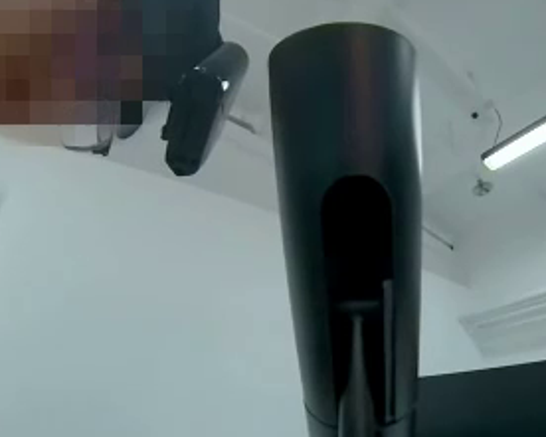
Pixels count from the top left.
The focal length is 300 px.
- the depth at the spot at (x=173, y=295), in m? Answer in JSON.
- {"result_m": 1.64}
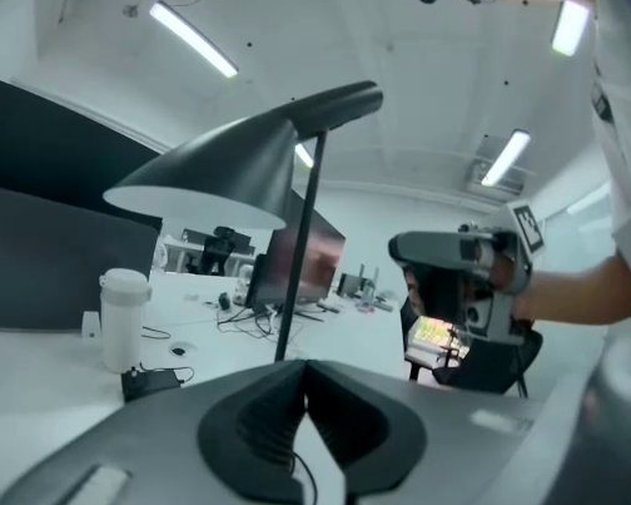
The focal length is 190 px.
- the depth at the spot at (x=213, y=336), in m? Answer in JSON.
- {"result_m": 0.45}
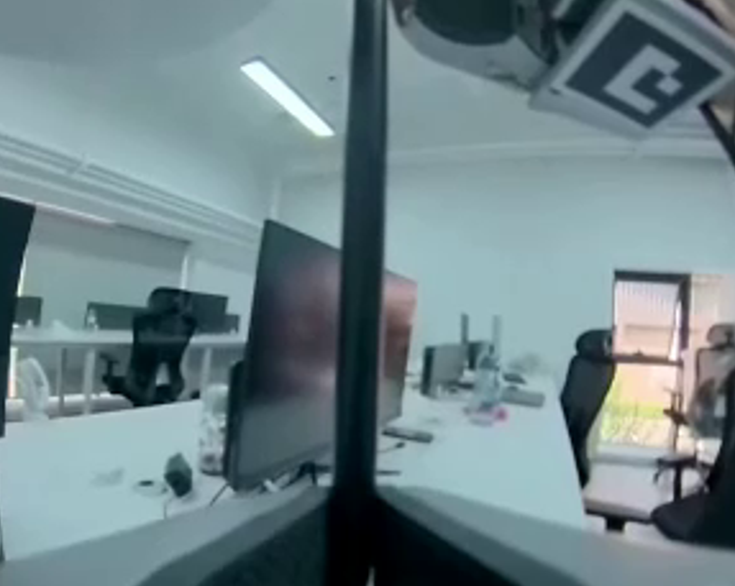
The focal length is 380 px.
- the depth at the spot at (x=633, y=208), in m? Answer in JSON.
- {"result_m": 3.30}
